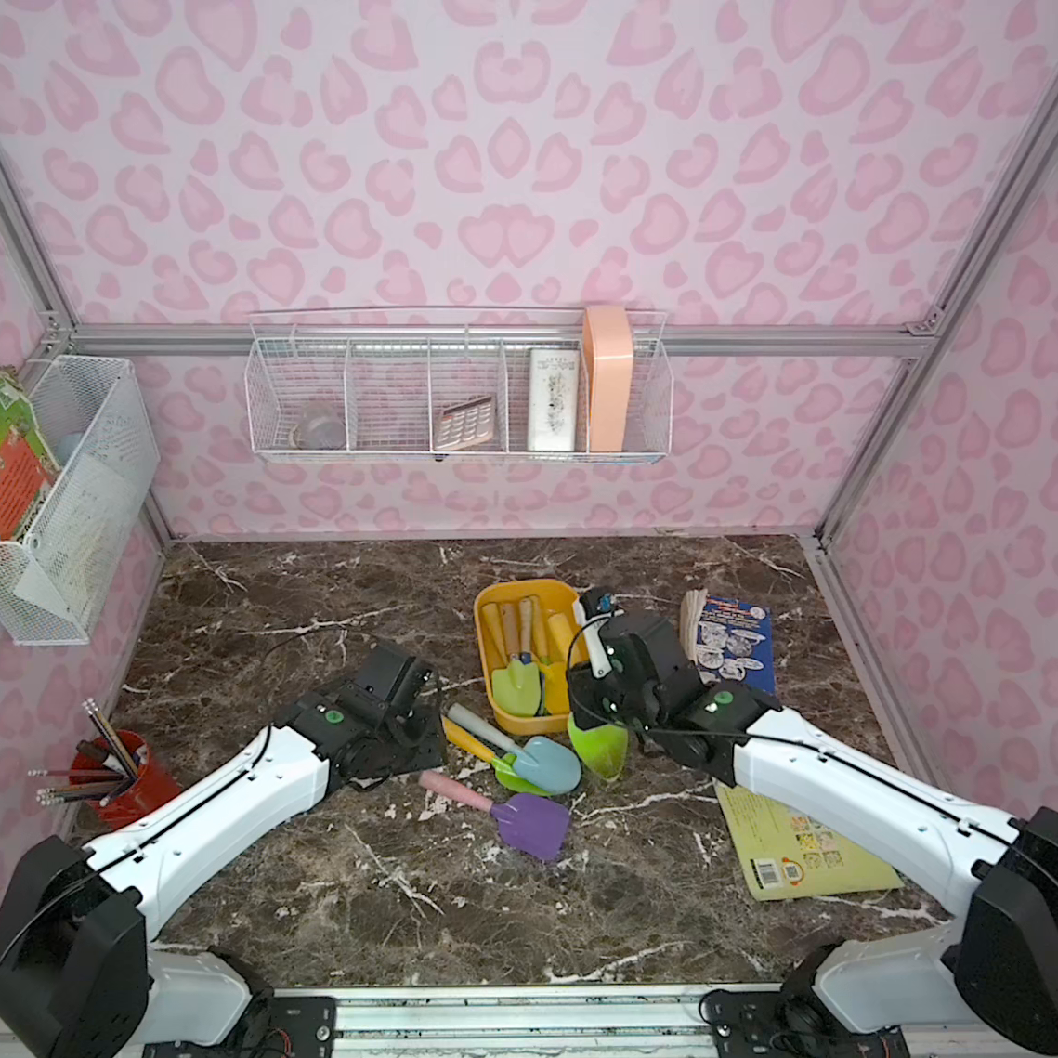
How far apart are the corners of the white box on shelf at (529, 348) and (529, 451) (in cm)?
13.8
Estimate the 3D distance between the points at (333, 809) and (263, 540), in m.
0.535
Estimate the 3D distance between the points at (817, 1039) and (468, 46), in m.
1.064
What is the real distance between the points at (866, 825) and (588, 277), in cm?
74.6
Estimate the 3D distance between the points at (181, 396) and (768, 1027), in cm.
112.3
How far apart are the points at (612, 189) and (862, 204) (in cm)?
31.3
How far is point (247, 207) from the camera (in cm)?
86.3
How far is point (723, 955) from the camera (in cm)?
80.4
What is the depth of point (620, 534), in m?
1.249
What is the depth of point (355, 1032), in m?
0.762
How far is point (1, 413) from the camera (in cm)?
74.9
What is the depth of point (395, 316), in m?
0.973
